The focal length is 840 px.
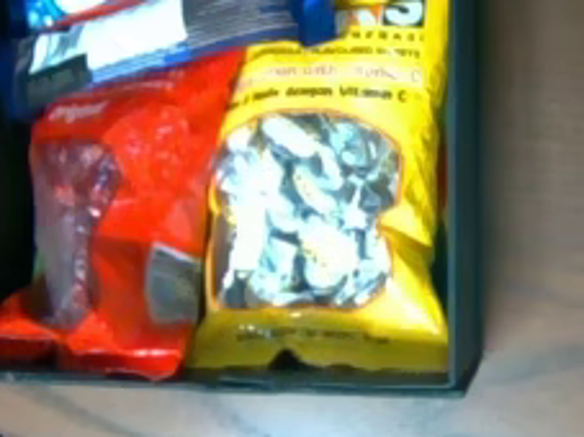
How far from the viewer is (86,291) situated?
0.975ft

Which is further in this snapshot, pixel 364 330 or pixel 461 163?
pixel 364 330

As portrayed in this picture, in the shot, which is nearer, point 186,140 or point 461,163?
point 461,163

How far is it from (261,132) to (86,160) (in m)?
0.06

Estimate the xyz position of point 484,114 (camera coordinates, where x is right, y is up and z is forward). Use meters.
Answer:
(0.080, 0.043, 0.336)

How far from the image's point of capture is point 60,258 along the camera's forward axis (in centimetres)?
30.7

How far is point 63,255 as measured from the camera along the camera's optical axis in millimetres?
306

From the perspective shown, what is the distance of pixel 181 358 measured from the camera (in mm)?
305

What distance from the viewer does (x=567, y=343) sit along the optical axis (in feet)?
1.06

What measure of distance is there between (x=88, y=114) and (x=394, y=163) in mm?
115

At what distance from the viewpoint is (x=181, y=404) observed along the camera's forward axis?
366mm

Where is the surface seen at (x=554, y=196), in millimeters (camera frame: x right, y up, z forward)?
(107, 9, 327)

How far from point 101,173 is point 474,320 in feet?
0.48

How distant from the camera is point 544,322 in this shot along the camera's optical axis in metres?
0.33

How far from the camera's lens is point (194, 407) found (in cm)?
36.4

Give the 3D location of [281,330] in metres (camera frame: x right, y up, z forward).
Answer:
(-0.002, -0.041, 0.309)

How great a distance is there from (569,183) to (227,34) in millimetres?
147

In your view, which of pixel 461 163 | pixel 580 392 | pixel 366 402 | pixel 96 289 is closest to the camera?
pixel 461 163

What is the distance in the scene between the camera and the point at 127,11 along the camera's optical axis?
1.018 feet

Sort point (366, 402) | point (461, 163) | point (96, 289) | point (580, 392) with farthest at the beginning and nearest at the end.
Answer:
point (366, 402), point (580, 392), point (96, 289), point (461, 163)

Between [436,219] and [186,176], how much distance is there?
9.1 cm

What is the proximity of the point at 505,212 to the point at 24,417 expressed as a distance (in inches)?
8.94
